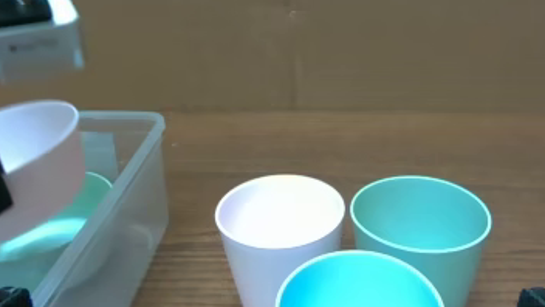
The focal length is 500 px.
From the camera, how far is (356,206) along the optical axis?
308mm

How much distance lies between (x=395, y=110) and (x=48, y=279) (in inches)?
18.48

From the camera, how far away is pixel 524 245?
38.6cm

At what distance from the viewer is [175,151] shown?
56.5 cm

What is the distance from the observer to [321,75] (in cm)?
61.2

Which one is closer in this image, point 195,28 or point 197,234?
point 197,234

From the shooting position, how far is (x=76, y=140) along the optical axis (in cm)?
31.6

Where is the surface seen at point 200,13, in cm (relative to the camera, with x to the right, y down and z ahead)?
(-8.7, -17.0, 60.0)

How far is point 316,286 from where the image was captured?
0.26 m

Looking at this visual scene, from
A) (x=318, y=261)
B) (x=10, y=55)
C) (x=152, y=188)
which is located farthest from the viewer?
(x=152, y=188)

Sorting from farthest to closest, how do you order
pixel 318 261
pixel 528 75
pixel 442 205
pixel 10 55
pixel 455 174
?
pixel 528 75 → pixel 455 174 → pixel 442 205 → pixel 318 261 → pixel 10 55

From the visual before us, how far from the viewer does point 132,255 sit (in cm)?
35.0

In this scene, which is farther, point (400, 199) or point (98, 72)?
point (98, 72)

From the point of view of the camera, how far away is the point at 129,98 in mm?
677

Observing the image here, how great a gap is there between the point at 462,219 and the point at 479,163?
0.21m

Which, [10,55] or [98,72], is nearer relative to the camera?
[10,55]

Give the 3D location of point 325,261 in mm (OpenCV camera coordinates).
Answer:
(27, 55, 261)

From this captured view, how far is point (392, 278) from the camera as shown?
0.838 feet

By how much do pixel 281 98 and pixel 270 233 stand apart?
1.049 ft

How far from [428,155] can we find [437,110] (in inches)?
4.35

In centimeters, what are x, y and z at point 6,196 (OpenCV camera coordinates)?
(-14.0, 2.2, 26.3)

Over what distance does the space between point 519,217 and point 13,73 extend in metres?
0.39

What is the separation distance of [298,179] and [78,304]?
151 mm
